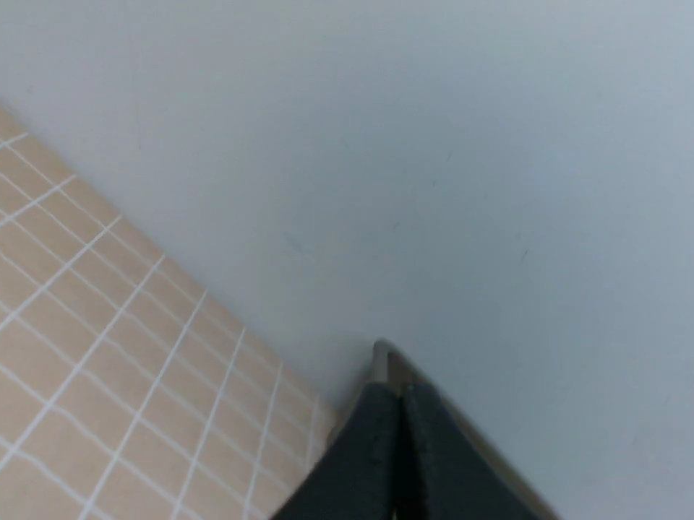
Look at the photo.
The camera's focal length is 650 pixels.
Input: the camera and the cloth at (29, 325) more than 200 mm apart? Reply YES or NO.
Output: YES.
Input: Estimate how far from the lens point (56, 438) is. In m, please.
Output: Depth: 0.353 m.
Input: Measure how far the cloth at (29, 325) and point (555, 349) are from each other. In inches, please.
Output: approx 17.1 in
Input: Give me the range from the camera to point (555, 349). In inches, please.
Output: Around 23.6 in.
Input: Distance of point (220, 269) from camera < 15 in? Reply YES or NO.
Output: NO.
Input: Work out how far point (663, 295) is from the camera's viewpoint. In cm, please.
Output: About 57.4 cm from the camera.
